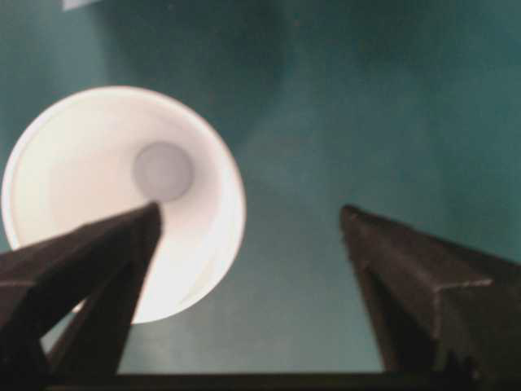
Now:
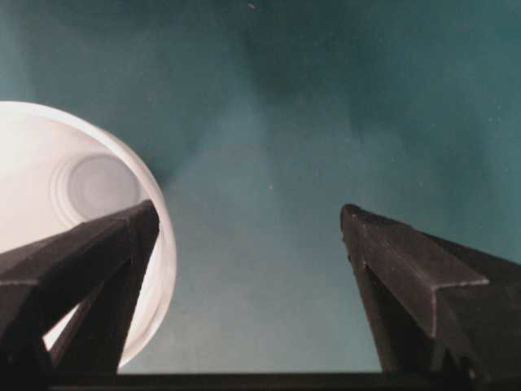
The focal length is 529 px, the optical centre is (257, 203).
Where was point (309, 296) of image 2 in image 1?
[326, 271]
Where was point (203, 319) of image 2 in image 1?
[233, 288]
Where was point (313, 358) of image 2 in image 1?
[328, 326]
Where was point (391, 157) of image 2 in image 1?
[402, 153]
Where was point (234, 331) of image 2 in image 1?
[260, 299]
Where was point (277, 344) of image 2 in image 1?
[296, 313]
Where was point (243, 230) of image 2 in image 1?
[273, 211]
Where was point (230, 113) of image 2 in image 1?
[267, 110]
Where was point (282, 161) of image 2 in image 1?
[308, 152]
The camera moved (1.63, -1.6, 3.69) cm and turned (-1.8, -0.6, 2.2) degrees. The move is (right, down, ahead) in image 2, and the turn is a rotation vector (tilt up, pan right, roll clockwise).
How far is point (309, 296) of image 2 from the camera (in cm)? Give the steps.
In image 1: (326, 271)
Lens distortion: small
With the camera's turn undone = (326, 271) rotated by (1.8, 0.6, -2.2) degrees = (334, 251)
Shift in y = 251 − 296 = -45 px
Pixels from centre = 251 − 203 = 48 px
Depth = (focal length × move down − pixels from centre × move ahead) ÷ shift = (529 × (-1.6) − 48 × 3.69) ÷ (-45) = (-846.4 − 177.12) ÷ (-45) = -1023.52 ÷ (-45) = 22.7 cm
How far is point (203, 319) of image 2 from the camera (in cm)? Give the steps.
In image 1: (233, 288)
Lens distortion: small
With the camera's turn undone = (233, 288) rotated by (1.8, 0.6, -2.2) degrees = (242, 272)
Shift in y = 272 − 319 = -47 px
Pixels from centre = 272 − 203 = 69 px
Depth = (focal length × move down − pixels from centre × move ahead) ÷ shift = (529 × (-1.6) − 69 × 3.69) ÷ (-47) = (-846.4 − 254.61) ÷ (-47) = -1101.01 ÷ (-47) = 23.4 cm
